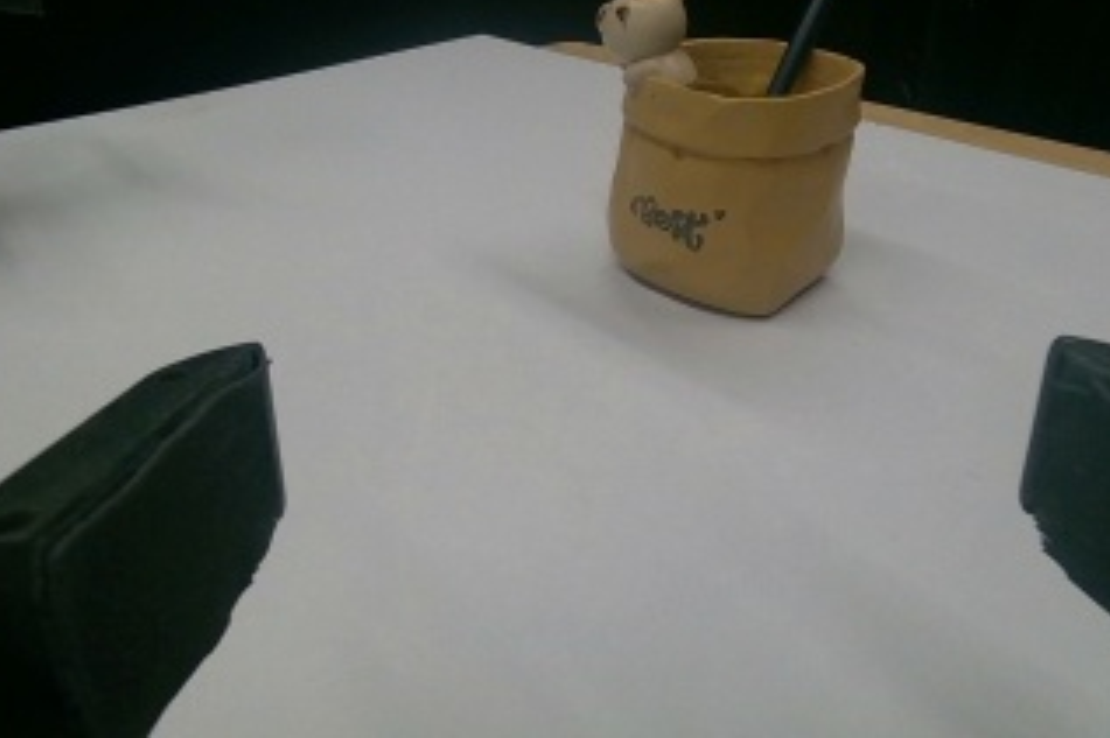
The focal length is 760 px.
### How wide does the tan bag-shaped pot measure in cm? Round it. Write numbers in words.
Seven centimetres

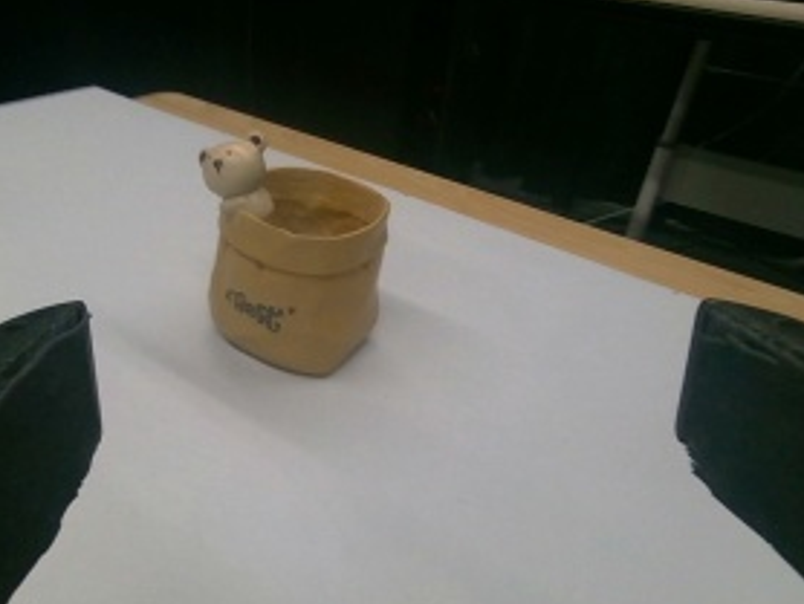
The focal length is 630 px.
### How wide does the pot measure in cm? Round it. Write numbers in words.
Eight centimetres

